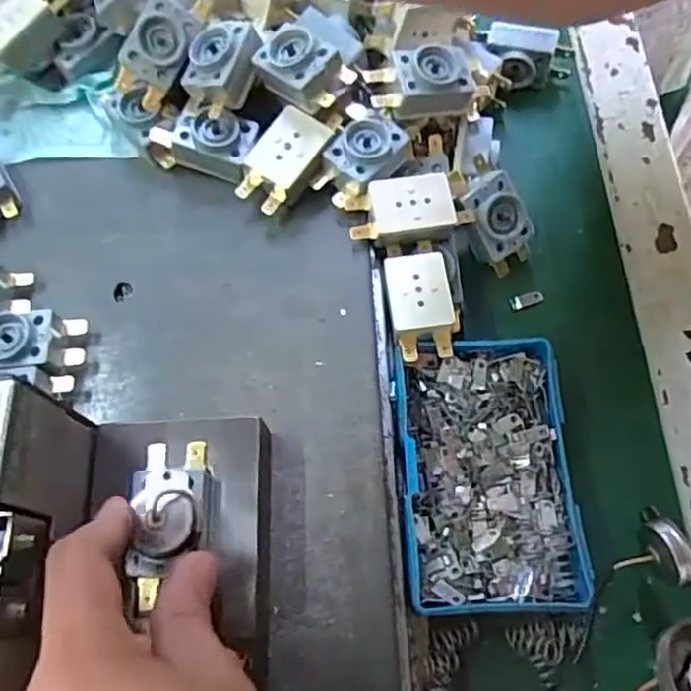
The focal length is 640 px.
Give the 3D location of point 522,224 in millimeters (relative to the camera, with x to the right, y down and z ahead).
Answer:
(87, -59, 319)

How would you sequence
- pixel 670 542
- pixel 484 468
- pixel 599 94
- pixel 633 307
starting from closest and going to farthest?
pixel 670 542 < pixel 484 468 < pixel 633 307 < pixel 599 94

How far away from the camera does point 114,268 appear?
0.32 metres

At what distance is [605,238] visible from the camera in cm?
33.7

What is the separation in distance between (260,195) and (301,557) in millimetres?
171

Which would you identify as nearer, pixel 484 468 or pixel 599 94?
pixel 484 468

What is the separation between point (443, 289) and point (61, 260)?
188mm

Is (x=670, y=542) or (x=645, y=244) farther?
(x=645, y=244)

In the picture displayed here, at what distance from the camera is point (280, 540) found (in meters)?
0.26

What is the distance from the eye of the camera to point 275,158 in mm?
304

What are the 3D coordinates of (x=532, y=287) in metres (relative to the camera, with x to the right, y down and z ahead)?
(0.095, -0.029, 0.331)

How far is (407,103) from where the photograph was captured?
312 millimetres

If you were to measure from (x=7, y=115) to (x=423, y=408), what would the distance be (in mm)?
276

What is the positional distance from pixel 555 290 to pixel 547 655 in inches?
6.67

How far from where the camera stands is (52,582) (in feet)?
0.58

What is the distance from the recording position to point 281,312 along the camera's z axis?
299 mm

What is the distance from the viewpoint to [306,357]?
289mm

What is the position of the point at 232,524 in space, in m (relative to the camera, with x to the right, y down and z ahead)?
(-0.042, 0.067, 0.239)

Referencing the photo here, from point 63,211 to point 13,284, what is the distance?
0.05 meters

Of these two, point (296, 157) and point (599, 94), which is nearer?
point (296, 157)

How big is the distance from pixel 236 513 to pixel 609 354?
0.20 meters

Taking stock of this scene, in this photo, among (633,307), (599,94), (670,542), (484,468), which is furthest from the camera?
(599,94)

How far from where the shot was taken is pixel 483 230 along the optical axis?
31.6cm
